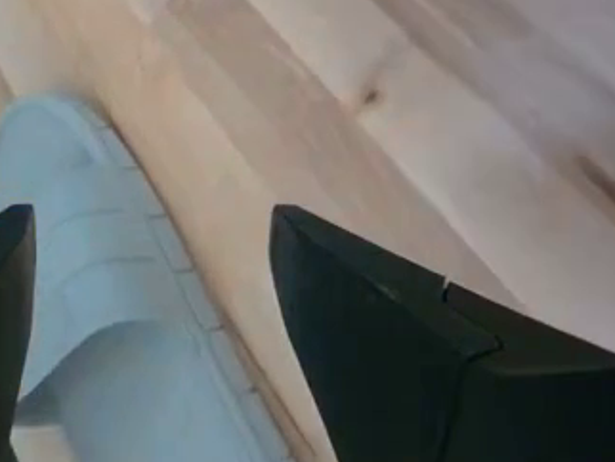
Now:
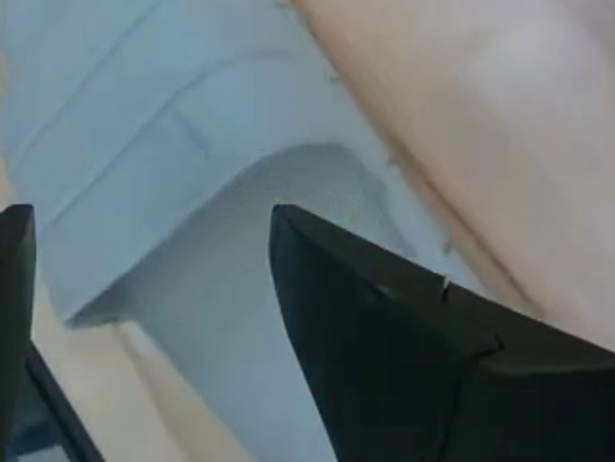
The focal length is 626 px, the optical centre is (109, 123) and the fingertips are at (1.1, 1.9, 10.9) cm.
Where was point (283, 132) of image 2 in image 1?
[129, 309]
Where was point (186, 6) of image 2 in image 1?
[83, 224]
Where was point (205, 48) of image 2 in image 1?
[86, 250]
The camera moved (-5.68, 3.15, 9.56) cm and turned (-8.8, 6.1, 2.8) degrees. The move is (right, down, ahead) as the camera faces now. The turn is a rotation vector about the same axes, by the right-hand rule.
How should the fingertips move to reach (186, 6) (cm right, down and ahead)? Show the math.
Same point in image 1: (83, 224)
Lens distortion: small
Corrected for the turn = (83, 224) rotated by (8.8, -6.1, -2.8) degrees = (19, 130)
Parallax in x = 19 - 186 = -167 px
Pixels from centre = 19 - 109 = -90 px
Depth = (focal length · move right - pixels from centre · move ahead) / parallax = (626 · (-5.68) - (-90) · 9.56) / (-167) = (-3555.68 - (-860.4)) / (-167) = -2695.28 / (-167) = 16.1 cm
Right of the camera = (x - centre x) · depth / focal length = (186 - 109) · 16.1 / 626 = 2.0 cm
Down from the camera = (y - centre y) · depth / focal length = (6 - 123) · 16.1 / 626 = -3.0 cm
From the fingertips = (right, down, depth) - fingertips = (2.0, -3.0, 16.1) - (1.1, 1.9, 10.9) = (0.9, -4.9, 5.2) cm
Between the fingers? no
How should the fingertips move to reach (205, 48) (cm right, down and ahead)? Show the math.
Same point in image 1: (86, 250)
Lens distortion: small
Corrected for the turn = (86, 250) rotated by (8.8, -6.1, -2.8) degrees = (24, 155)
Parallax in x = 24 - 205 = -181 px
Pixels from centre = 24 - 109 = -85 px
Depth = (focal length · move right - pixels from centre · move ahead) / parallax = (626 · (-5.68) - (-85) · 9.56) / (-181) = (-3555.68 - (-812.6)) / (-181) = -2743.08 / (-181) = 15.2 cm
Right of the camera = (x - centre x) · depth / focal length = (205 - 109) · 15.2 / 626 = 2.3 cm
Down from the camera = (y - centre y) · depth / focal length = (48 - 123) · 15.2 / 626 = -1.8 cm
From the fingertips = (right, down, depth) - fingertips = (2.3, -1.8, 15.2) - (1.1, 1.9, 10.9) = (1.2, -3.7, 4.3) cm
Between the fingers? no
